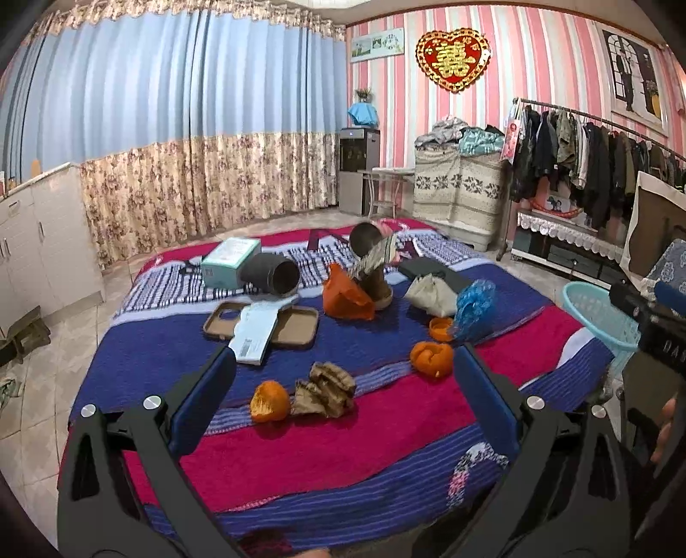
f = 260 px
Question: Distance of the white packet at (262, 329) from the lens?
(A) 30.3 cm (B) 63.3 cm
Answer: A

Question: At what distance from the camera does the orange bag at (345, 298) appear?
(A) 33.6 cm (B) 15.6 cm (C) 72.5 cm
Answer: A

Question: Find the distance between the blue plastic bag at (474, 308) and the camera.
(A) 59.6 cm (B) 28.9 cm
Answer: B

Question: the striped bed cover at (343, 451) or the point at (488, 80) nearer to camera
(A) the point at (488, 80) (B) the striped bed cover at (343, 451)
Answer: B

